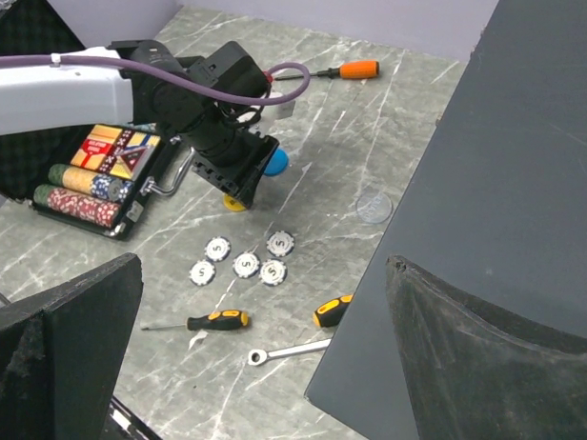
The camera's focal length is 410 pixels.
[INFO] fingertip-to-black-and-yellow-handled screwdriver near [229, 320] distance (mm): 408
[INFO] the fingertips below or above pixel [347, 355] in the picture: above
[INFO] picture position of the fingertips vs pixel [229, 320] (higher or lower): higher
